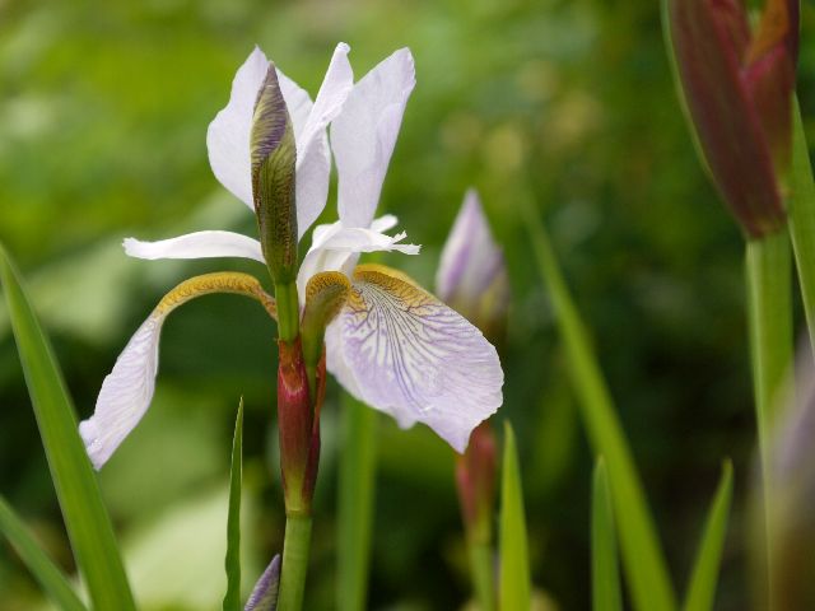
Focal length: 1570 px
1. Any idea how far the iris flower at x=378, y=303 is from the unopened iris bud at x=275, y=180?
37 millimeters
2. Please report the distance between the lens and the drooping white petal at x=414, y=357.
275 millimeters
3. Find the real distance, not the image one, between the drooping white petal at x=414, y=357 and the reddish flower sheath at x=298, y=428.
24 millimeters
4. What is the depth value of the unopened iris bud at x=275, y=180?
269 millimeters
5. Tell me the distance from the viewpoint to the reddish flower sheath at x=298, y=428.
274 millimeters
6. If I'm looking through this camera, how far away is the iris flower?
294 millimeters
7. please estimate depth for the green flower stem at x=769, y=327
309 millimeters
